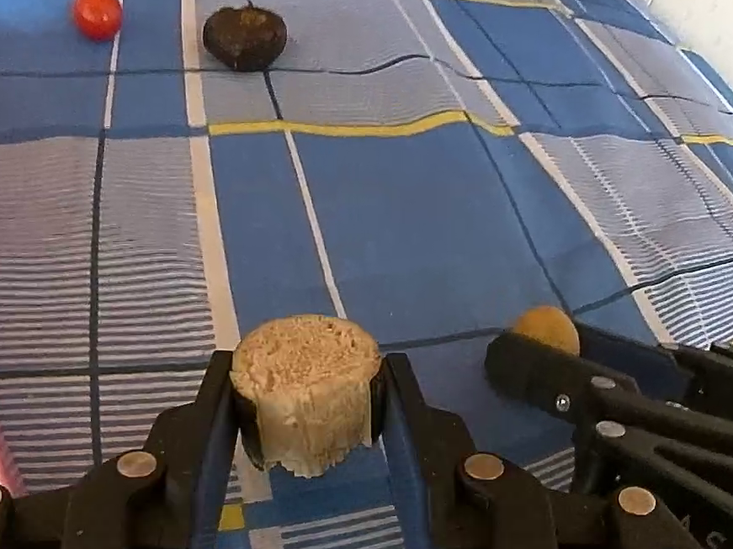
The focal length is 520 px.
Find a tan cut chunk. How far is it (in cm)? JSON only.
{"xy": [304, 402], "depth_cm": 9.5}
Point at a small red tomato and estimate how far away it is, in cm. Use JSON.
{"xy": [98, 11], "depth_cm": 23.4}
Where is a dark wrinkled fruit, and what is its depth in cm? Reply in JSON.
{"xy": [245, 39], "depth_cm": 23.5}
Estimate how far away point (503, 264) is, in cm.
19.2
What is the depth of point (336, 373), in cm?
10.0
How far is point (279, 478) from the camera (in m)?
0.127
